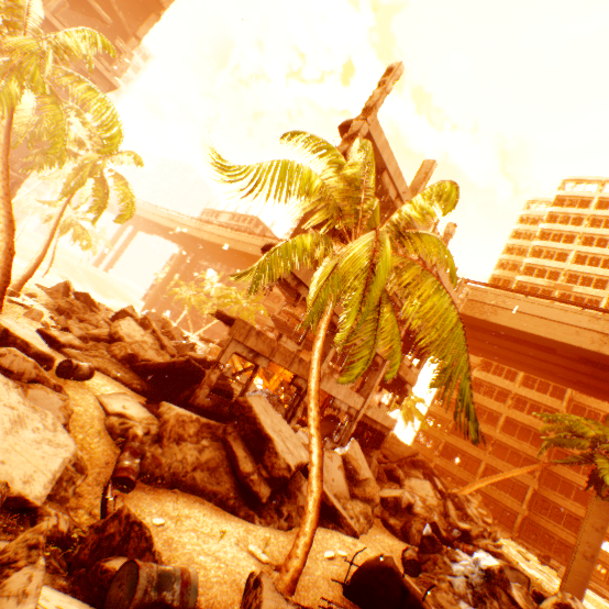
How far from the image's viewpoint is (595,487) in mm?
20259

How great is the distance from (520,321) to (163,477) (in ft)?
98.8

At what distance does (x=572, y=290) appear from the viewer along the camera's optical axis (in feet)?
144

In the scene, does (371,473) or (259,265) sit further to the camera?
(371,473)

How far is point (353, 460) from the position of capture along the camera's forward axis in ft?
49.0

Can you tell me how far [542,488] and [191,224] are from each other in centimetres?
6663

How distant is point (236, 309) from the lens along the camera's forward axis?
51.0 m

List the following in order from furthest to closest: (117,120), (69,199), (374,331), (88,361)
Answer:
(69,199)
(117,120)
(88,361)
(374,331)

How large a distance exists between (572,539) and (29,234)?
10096cm

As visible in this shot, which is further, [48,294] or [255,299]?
[255,299]

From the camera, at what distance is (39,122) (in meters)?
20.1

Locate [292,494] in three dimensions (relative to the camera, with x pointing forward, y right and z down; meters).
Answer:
(9.98, -0.32, 5.34)

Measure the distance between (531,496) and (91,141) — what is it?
54321 millimetres

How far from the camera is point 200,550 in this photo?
6.91 m

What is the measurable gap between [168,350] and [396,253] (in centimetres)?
1310

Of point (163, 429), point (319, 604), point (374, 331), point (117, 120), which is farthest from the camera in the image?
point (117, 120)

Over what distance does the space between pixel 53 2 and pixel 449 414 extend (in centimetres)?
5760

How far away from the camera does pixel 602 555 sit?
39.3 metres

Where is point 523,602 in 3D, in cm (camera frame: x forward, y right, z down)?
(1078, 674, 915)

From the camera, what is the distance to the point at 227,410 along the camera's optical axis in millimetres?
12185

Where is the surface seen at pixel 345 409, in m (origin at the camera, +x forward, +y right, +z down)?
(17.65, 2.08, 5.24)

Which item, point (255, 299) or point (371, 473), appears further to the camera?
point (255, 299)

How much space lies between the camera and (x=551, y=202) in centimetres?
5074
